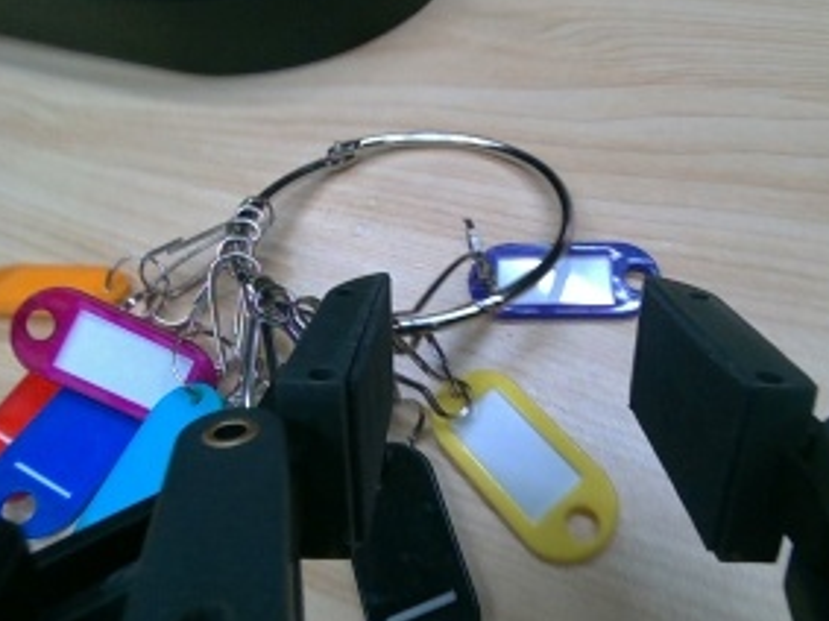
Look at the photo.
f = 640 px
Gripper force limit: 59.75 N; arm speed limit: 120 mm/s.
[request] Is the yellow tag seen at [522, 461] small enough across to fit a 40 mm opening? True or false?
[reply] True.
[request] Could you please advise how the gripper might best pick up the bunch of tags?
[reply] Grip the metal ring gently.
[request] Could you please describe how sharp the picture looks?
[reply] Slightly soft and grainy.
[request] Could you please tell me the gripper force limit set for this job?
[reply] The gripper force limit is 59.75 N.
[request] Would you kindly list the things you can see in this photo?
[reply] A metal ring with several colourful plastic tags on clips, a light wood-grain surface, a dark object at the top edge and black gripper parts are in view.
